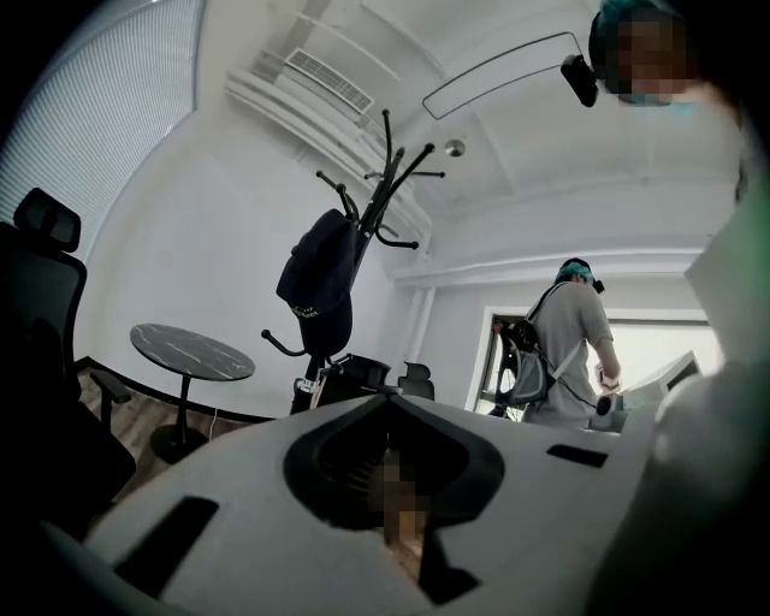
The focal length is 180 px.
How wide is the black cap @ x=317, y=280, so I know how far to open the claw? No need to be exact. The black cap @ x=317, y=280: about 0.12 m.
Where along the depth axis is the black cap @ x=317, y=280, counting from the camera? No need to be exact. About 0.28 m from the camera.
